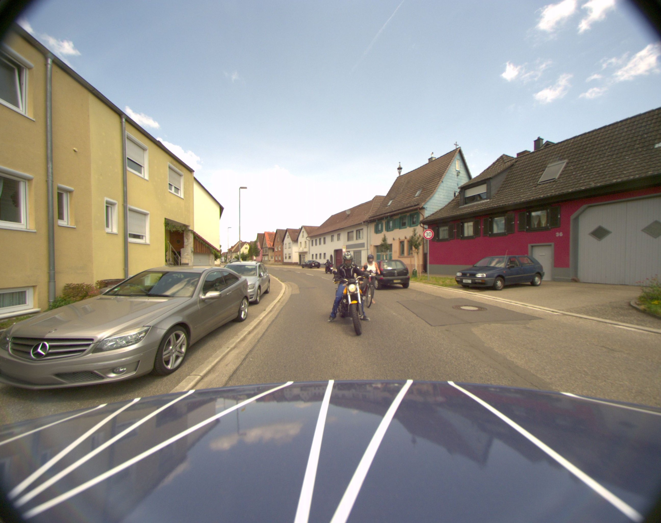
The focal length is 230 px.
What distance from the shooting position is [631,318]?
5.50 m

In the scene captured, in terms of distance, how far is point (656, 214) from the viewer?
928 cm

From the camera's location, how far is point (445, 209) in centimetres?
1906

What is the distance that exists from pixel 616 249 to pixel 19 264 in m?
20.5

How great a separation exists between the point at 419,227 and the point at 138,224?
777 inches

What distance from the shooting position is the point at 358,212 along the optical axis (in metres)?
34.6

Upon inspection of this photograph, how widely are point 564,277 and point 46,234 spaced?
19.9 metres

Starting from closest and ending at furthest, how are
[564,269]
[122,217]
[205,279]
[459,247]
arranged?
[205,279] → [122,217] → [564,269] → [459,247]

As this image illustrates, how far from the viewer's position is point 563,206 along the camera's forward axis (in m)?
11.7

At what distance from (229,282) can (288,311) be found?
243 centimetres

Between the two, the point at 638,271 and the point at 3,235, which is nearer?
the point at 3,235

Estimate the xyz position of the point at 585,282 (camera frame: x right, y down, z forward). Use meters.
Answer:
(12.23, 0.87, 11.18)

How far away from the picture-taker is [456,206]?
1806 centimetres

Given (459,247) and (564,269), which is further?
(459,247)

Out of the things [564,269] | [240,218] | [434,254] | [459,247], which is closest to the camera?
[564,269]

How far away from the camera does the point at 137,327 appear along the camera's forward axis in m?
2.94

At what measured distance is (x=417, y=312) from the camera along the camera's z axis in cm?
679

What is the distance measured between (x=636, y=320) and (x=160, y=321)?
9576 mm

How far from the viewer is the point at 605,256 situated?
34.6ft

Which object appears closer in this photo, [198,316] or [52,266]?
[198,316]

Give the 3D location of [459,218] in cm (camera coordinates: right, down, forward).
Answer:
(903, -317, 1641)

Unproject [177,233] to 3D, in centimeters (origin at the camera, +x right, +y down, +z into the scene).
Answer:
(-929, -187, 1396)

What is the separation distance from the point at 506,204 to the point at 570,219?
9.79ft
